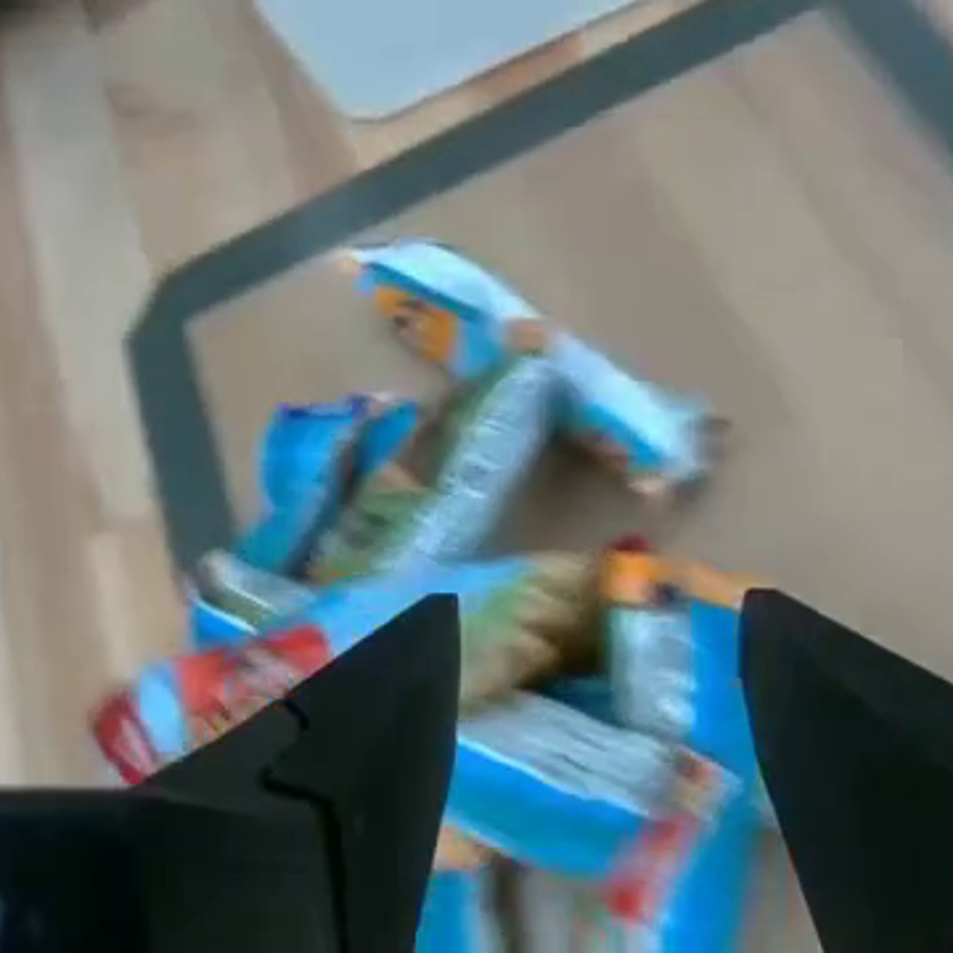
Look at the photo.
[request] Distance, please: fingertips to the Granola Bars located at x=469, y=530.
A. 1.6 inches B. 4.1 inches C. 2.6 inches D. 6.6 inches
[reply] B
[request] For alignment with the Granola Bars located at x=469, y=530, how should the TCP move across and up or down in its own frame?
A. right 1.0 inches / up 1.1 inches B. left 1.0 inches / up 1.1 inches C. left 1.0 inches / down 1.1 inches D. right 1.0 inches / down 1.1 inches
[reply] C
